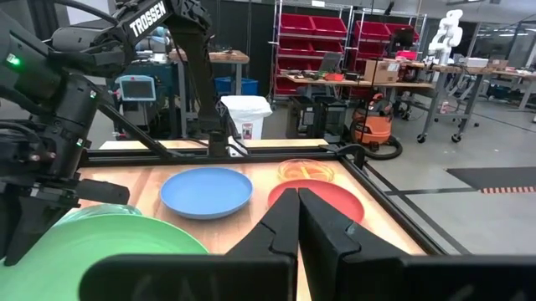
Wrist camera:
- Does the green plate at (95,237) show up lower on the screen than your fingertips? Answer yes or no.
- Yes.
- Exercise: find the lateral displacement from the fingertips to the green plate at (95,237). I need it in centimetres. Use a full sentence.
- With respect to the gripper tips, the lateral displacement of the green plate is 23.0 centimetres left.
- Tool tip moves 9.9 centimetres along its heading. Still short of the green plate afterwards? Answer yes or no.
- yes
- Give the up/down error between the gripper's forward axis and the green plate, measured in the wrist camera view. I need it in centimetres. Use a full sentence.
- In the wrist view, the vertical jog that puts the tool tip in line with the green plate is 16.7 centimetres down.
